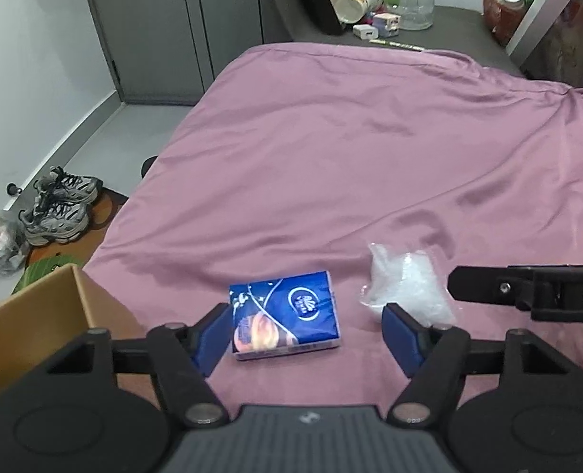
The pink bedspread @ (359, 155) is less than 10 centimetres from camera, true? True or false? False
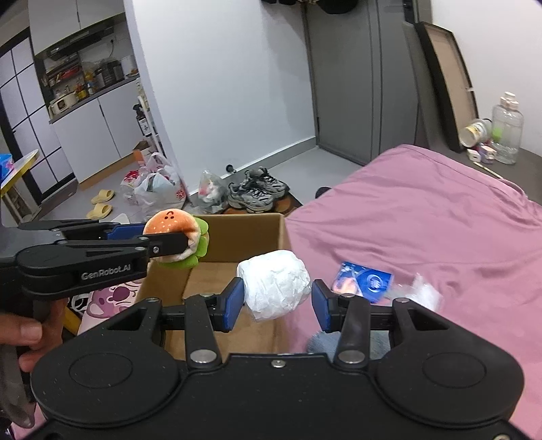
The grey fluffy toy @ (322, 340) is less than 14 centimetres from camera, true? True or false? False
